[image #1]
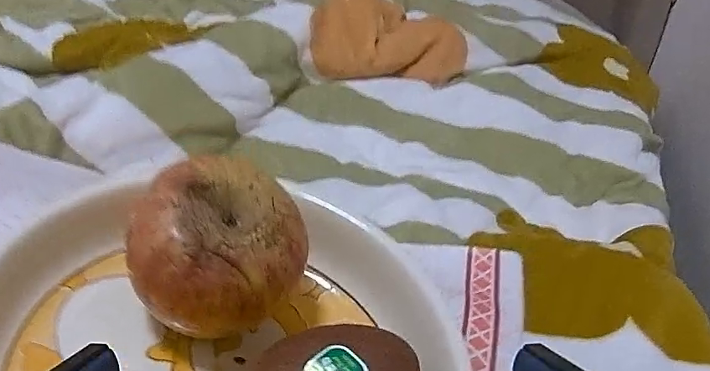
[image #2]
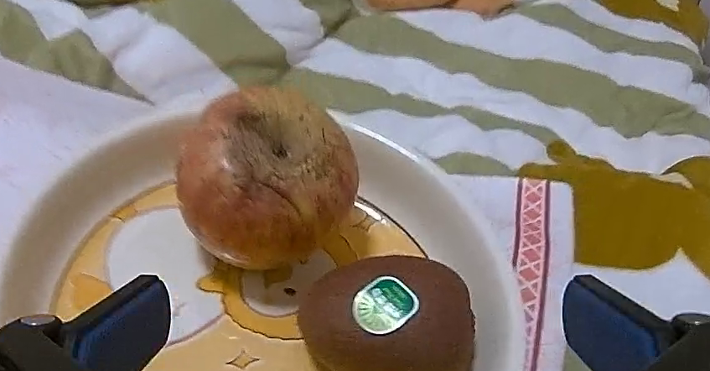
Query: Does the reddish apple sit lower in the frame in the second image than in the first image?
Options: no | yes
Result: no
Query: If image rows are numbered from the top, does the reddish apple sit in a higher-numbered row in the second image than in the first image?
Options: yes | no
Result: no
